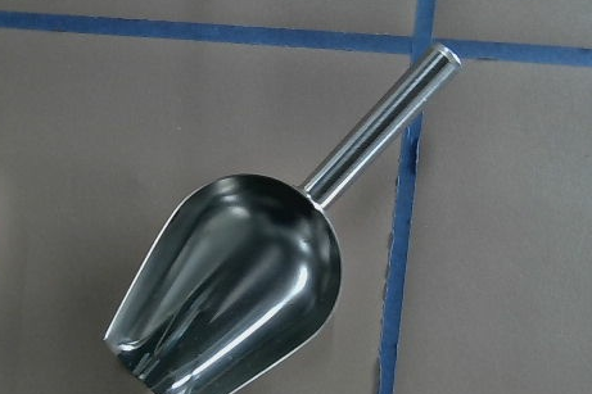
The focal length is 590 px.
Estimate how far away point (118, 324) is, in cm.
34.2
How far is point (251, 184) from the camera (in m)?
0.314
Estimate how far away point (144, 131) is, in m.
0.361
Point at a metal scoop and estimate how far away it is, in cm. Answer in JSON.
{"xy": [234, 288], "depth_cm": 32.9}
